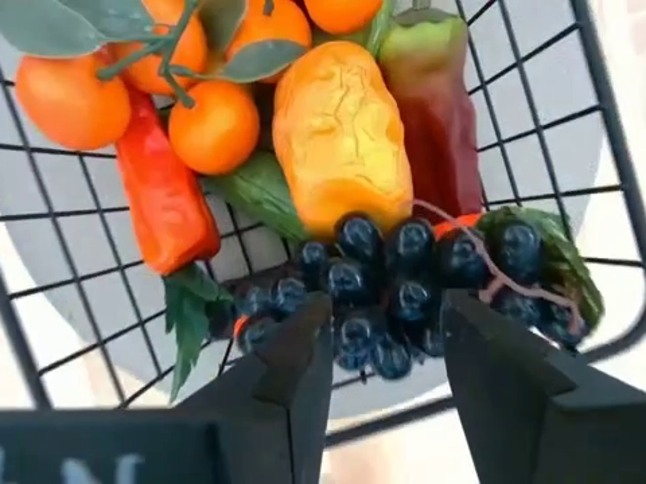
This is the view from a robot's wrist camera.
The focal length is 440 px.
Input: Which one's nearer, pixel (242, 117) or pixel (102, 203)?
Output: Pixel (242, 117)
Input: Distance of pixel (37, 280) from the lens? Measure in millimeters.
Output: 275 mm
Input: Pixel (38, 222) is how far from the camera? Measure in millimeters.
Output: 271 mm
